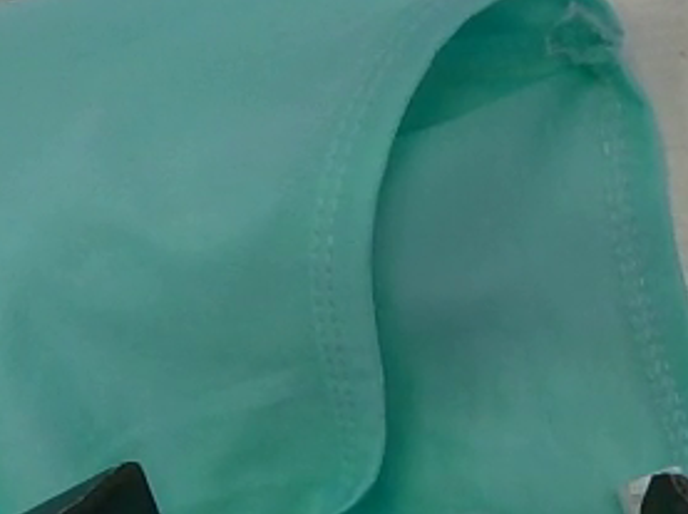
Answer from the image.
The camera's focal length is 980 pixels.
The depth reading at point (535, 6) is 21 centimetres.
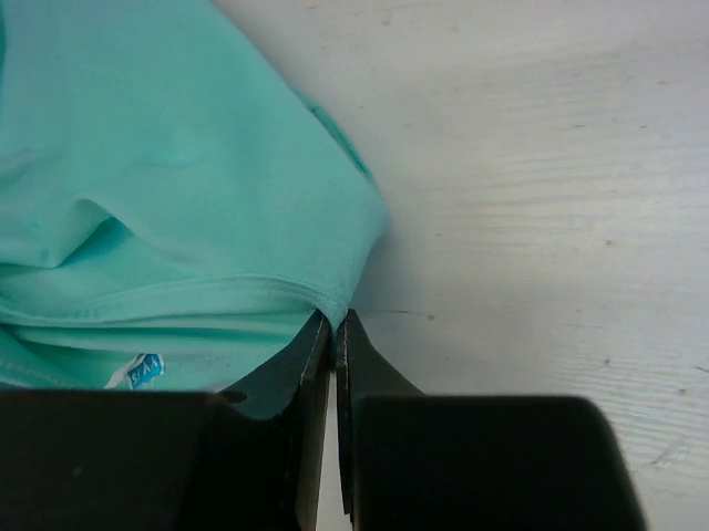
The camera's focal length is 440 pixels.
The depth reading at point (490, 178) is 17 centimetres.
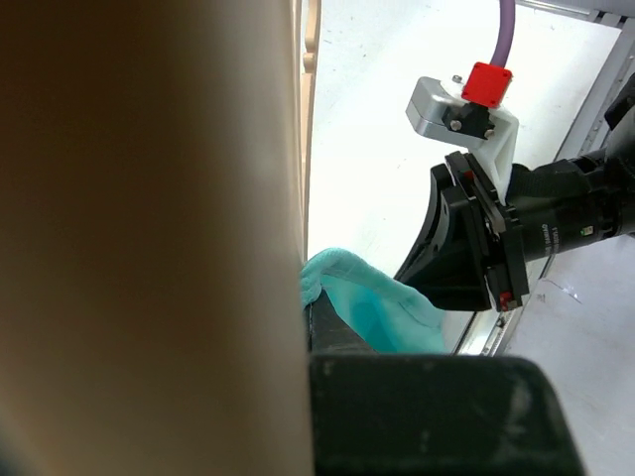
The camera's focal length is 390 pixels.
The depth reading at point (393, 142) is 51 centimetres.
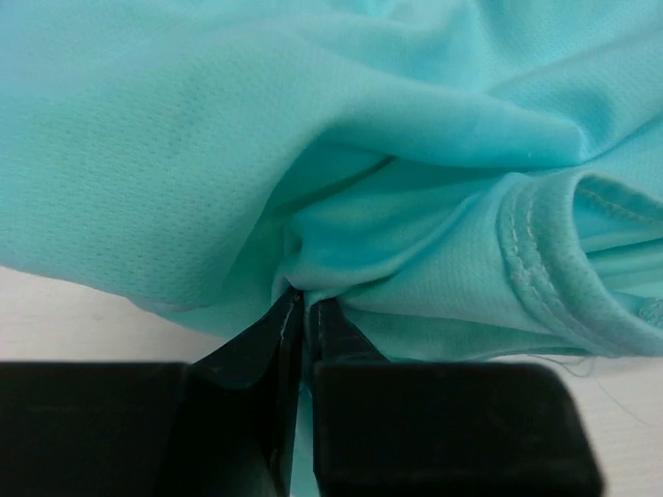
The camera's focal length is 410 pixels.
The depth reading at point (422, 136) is 12 centimetres.
